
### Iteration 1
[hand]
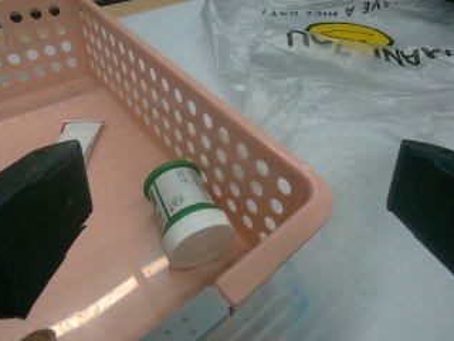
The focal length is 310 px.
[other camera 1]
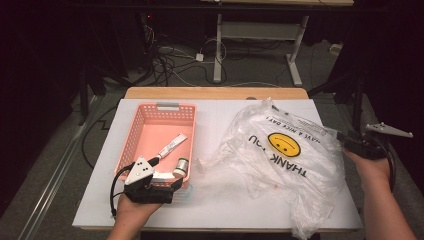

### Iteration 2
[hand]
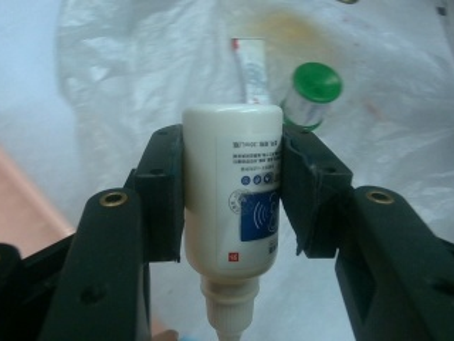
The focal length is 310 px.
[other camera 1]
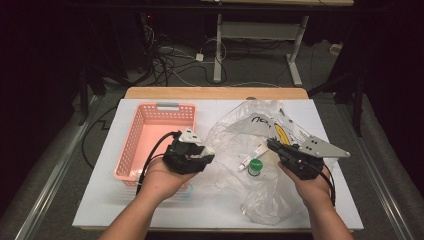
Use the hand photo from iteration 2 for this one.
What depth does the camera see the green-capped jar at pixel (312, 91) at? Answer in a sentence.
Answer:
The depth is 23.3 cm.
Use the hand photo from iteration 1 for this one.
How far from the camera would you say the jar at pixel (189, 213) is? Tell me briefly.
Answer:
16.6 cm.
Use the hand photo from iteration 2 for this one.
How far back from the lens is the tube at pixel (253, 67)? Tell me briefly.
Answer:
About 29.4 cm from the camera.
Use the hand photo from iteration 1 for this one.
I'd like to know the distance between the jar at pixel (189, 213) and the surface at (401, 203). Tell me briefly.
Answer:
roughly 11.0 cm
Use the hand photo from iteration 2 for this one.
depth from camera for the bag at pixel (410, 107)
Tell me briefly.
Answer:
Roughly 30.5 cm.
